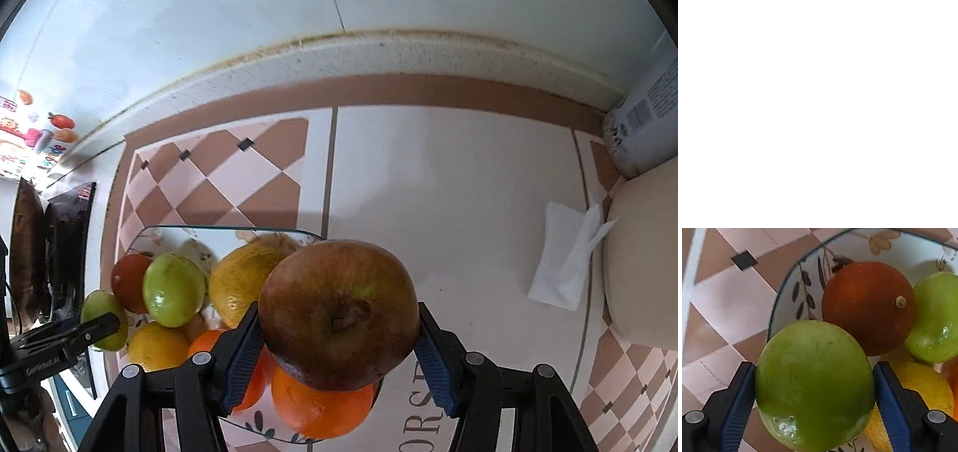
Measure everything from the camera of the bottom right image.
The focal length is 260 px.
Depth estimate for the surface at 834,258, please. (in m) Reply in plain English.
The estimated depth of the surface at 834,258 from the camera is 0.159 m.

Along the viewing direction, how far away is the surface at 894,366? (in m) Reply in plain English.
The surface at 894,366 sits 0.157 m from the camera.

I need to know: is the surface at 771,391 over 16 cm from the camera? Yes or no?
no

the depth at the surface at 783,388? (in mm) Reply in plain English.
From the lens, the surface at 783,388 is about 96 mm away.

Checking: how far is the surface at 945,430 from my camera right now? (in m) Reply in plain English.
The distance from the camera to the surface at 945,430 is 0.069 m.

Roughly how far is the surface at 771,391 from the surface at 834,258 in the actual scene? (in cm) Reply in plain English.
The distance of the surface at 771,391 from the surface at 834,258 is about 9.9 cm.

